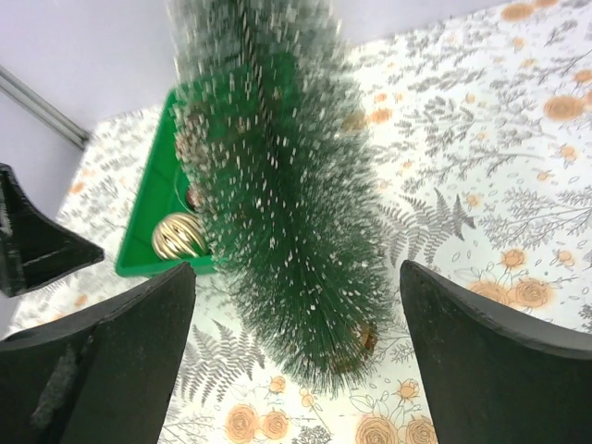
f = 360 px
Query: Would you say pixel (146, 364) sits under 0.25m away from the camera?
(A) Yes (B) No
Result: A
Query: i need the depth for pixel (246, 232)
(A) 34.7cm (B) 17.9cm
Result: B
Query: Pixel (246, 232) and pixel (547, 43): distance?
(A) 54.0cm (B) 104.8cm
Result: A
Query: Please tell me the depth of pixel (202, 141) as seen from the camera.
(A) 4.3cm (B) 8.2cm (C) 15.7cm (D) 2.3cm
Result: C
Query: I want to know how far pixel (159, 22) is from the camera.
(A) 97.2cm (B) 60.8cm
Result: B
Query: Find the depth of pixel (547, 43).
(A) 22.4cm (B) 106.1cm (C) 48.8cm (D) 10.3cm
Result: C
